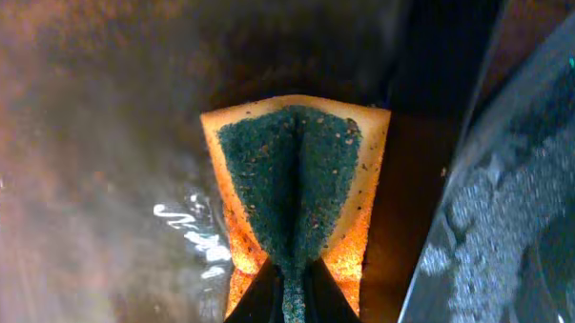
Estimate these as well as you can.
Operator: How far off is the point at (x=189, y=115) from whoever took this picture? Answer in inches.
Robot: 4 inches.
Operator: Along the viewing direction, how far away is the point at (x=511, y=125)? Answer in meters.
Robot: 0.10 meters.
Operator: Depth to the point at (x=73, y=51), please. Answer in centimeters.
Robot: 10 centimeters.
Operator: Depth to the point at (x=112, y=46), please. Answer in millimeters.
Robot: 96 millimeters.
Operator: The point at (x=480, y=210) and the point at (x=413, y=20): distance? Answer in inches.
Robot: 3 inches.
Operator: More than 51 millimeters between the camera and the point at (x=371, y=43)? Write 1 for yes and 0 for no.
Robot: 1
